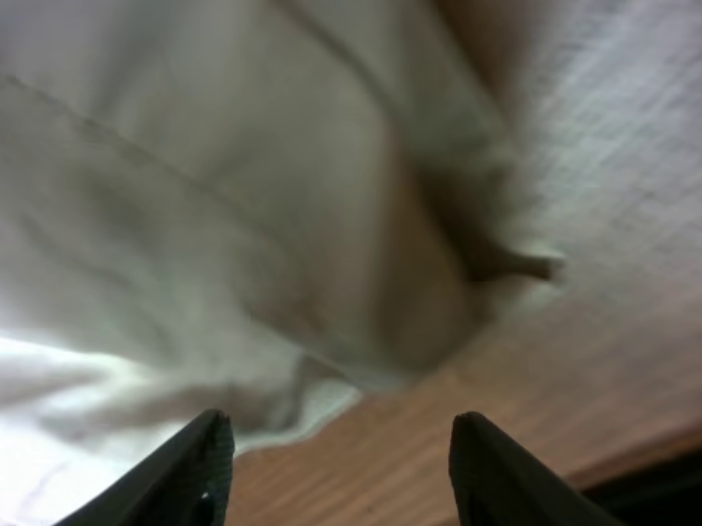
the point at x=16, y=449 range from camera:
16 centimetres
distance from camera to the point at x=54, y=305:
11 centimetres
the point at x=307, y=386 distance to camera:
12 centimetres
